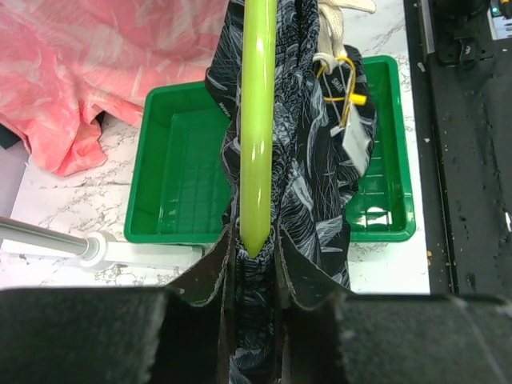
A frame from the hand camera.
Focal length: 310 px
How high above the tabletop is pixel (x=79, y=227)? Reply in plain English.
Its height is 0.0 centimetres.
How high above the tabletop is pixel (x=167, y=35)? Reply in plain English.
It's 11.2 centimetres up.
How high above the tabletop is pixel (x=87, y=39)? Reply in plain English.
It's 15.8 centimetres up.
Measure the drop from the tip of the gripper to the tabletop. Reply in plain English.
The tips are 28.4 centimetres up.
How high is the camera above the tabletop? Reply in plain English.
The camera is at 42.7 centimetres.
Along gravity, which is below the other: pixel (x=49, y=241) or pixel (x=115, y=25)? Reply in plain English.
It's pixel (x=49, y=241).
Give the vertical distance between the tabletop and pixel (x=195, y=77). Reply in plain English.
Its height is 3.3 centimetres.
